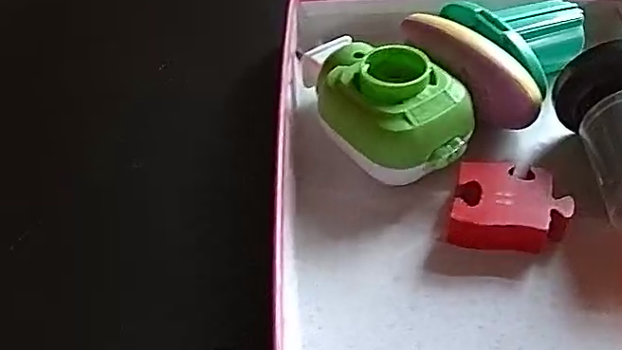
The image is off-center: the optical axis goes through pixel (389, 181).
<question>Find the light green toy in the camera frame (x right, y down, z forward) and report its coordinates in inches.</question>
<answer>(0.0, -1.5, 8.4)</answer>
